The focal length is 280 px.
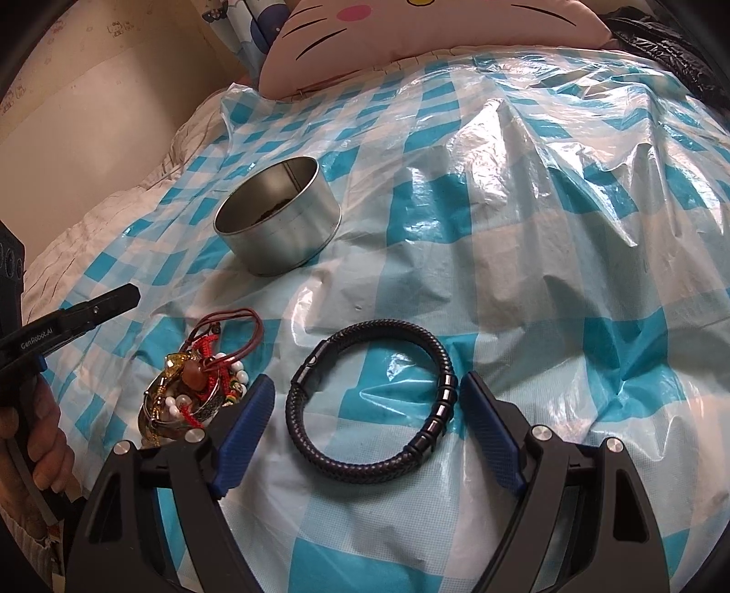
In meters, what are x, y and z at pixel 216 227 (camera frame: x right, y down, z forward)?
(-0.120, -0.063, 0.196)

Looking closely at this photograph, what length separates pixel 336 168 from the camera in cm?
26.6

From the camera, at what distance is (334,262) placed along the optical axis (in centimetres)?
18.7

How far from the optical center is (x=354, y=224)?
0.20 metres

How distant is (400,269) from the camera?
15.7cm

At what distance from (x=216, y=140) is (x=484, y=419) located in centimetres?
77.6

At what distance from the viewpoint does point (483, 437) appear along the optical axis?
81 millimetres

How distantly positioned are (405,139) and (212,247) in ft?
0.74

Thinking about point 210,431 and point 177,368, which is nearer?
point 210,431

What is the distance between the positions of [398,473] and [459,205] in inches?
5.76

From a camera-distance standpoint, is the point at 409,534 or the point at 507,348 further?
the point at 507,348

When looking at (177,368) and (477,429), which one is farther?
(177,368)

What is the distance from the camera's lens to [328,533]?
0.07 m

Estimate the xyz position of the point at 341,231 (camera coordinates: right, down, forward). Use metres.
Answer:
(-0.019, -0.056, 0.206)

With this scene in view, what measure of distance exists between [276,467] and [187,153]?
810 mm

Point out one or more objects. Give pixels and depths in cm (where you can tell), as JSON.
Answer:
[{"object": "tin", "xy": [283, 242], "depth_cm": 18.8}, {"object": "black braided bracelet", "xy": [438, 366]}]

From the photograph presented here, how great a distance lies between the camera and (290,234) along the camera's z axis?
7.31 inches

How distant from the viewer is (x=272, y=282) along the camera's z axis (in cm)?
20.1
